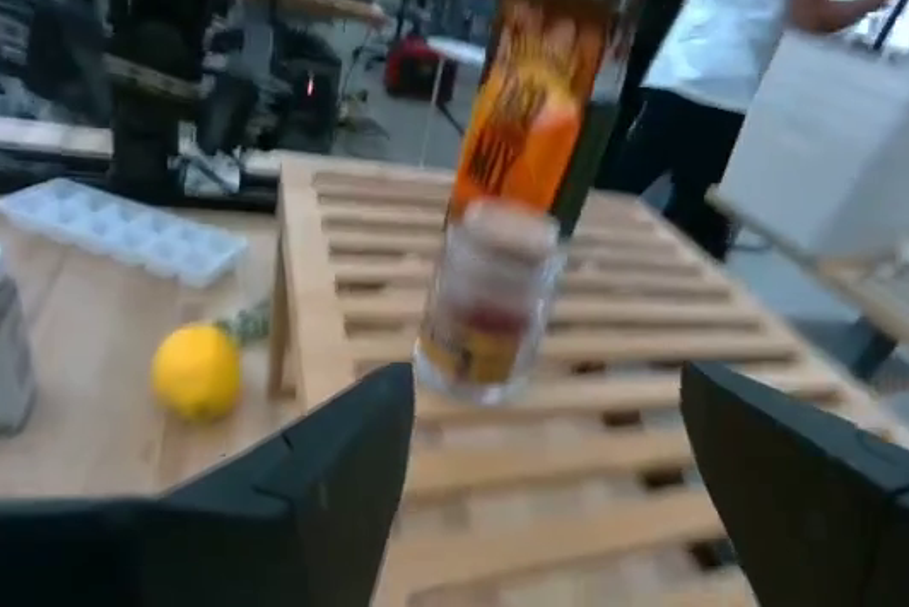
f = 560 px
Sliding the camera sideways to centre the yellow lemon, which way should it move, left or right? left
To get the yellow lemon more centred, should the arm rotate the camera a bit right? no
